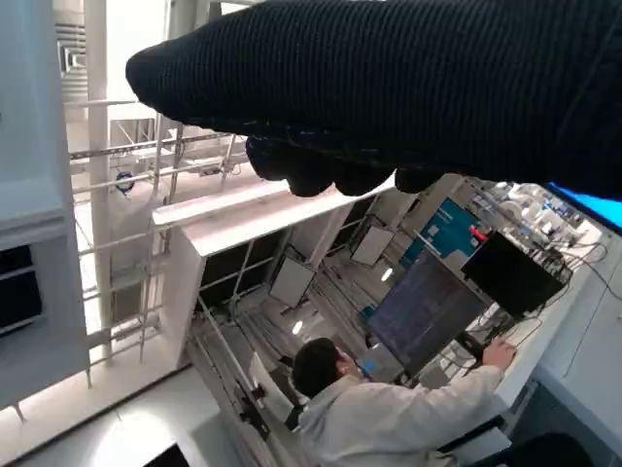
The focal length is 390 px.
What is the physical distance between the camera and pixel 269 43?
66 millimetres

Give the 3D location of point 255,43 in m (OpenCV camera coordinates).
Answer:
(-0.010, -0.033, 0.068)

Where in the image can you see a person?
(389, 418)

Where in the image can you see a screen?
(422,312)

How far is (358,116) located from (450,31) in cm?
1.8

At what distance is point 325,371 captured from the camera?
125.2cm

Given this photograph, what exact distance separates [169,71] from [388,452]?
117.9 centimetres

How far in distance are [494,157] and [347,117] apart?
0.077 ft

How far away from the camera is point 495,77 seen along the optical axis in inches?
2.08

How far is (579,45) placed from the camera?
0.156ft

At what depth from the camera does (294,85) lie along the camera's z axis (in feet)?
0.216

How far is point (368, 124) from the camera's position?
0.209 feet

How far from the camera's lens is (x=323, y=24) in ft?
0.205

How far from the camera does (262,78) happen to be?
6.9 cm

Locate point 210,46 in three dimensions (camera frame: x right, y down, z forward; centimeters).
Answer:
(-1.9, -3.5, 7.3)
